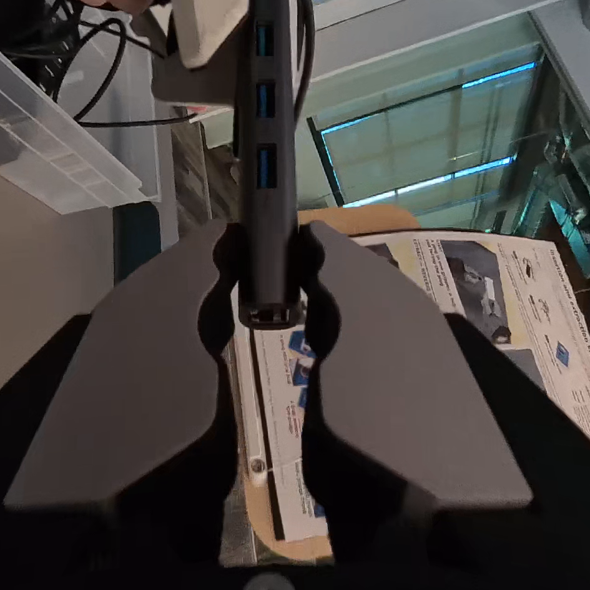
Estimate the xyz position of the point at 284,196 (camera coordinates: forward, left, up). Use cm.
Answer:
(12.3, 0.3, 2.5)

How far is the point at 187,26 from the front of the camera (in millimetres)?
121

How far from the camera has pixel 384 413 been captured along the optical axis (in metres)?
0.078

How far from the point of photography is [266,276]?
11.8 centimetres

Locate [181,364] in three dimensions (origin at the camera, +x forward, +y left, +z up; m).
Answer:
(0.085, 0.019, -0.011)

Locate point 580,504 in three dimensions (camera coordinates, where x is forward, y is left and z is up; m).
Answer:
(0.067, -0.036, -0.026)

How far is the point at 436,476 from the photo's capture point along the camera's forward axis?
0.069 metres

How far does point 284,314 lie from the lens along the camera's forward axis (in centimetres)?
12.1

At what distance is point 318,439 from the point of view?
0.244 feet

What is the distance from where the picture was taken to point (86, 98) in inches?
20.77

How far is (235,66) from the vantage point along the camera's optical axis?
18.1cm

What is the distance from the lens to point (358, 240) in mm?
562
